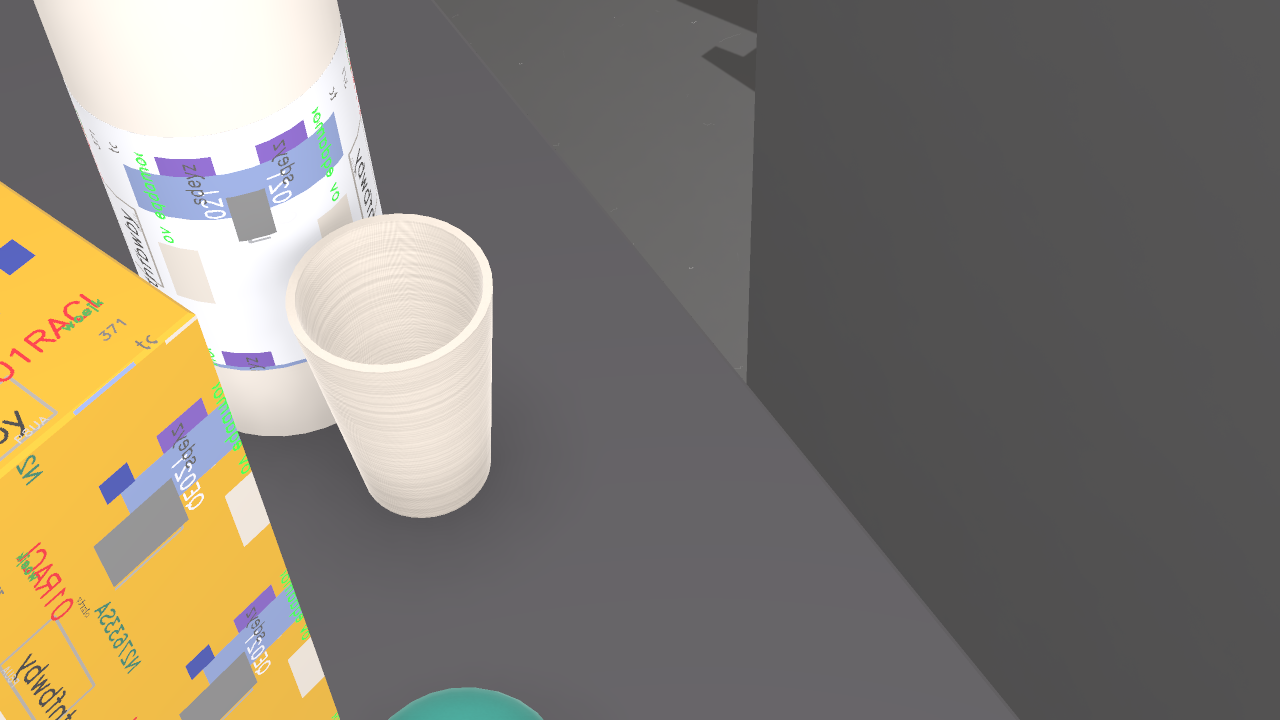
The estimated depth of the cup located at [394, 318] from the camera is 0.622 meters.
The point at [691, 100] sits 1.965 meters from the camera.
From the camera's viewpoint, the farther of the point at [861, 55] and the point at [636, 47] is the point at [636, 47].
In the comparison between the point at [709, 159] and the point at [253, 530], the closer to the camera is the point at [253, 530].
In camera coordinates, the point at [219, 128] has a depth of 0.536 meters.
